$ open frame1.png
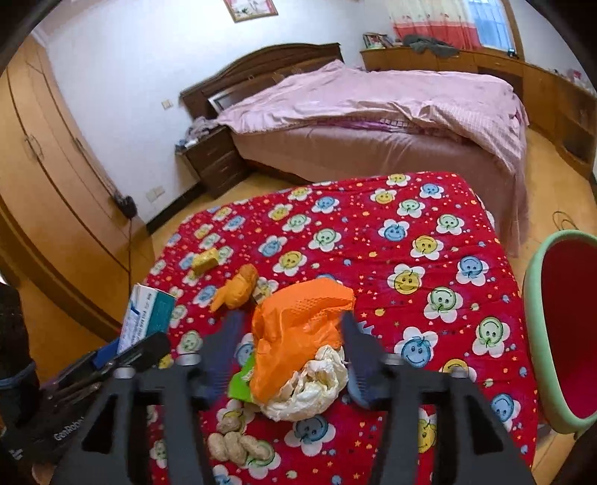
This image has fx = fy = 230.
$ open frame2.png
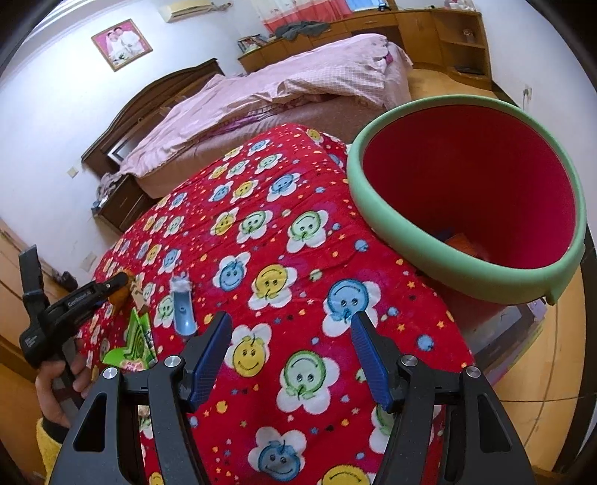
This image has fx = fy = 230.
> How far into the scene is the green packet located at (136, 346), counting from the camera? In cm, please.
18.6
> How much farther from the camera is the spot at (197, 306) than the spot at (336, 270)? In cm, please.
3.8
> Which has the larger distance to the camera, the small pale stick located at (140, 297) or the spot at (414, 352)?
small pale stick located at (140, 297)
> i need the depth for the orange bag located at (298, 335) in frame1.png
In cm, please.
16.3
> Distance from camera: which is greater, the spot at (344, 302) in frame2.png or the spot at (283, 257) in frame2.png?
spot at (283, 257) in frame2.png
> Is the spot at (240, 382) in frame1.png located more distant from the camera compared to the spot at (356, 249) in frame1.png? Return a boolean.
False
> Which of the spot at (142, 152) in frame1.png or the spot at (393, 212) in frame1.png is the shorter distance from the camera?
spot at (393, 212) in frame1.png
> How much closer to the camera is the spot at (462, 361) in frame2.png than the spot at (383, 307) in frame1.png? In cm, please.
11.4
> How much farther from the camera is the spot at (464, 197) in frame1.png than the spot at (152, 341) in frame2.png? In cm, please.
6.5
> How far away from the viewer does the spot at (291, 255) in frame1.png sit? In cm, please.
28.8
